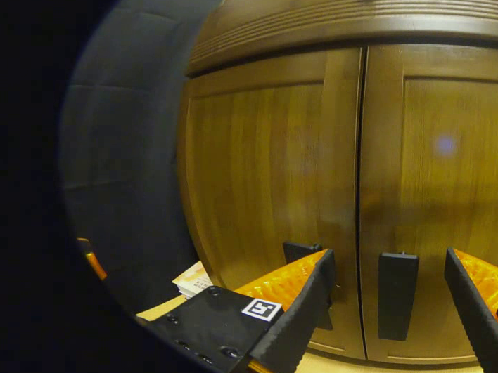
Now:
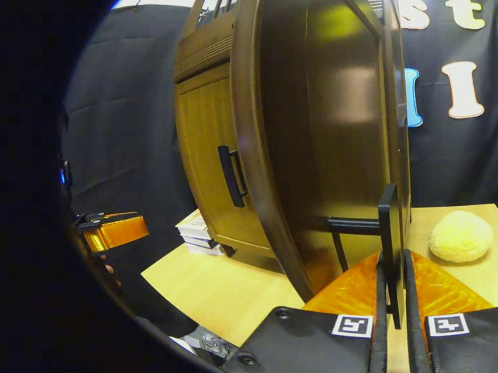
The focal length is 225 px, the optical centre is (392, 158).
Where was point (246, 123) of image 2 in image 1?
moved
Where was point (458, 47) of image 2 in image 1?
out of view
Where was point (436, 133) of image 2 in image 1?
hidden
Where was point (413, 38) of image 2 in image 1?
hidden
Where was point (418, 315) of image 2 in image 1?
on the gripper
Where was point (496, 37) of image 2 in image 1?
out of view
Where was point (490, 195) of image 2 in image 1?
out of view
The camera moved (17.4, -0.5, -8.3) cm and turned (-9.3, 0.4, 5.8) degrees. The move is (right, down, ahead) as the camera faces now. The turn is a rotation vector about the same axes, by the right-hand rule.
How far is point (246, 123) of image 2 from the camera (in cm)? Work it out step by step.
In image 1: it moved, so can't triangulate
Estimated depth ≈ 8.4 cm
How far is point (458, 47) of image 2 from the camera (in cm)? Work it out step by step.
In image 1: out of view, so can't triangulate
Estimated depth ≈ 85.2 cm
